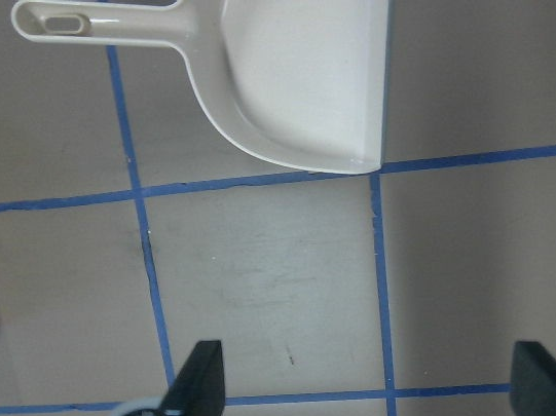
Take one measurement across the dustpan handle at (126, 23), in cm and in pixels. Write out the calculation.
Physical size ≈ 15.1 cm
Endpoints: (12, 22), (193, 24)
Apparent size = √((193 - 12)² + (24 - 22)²) = 181 px
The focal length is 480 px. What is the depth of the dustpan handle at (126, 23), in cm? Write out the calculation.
Depth = focal length × physical size / apparent size = 480 × 15.1 / 181 = 40.0 cm
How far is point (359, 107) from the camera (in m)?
0.459
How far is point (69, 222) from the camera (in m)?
0.492
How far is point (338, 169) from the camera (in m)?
0.455
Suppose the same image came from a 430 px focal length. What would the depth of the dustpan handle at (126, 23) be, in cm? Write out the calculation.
Depth = focal length × physical size / apparent size = 430 × 15.1 / 181 = 35.9 cm
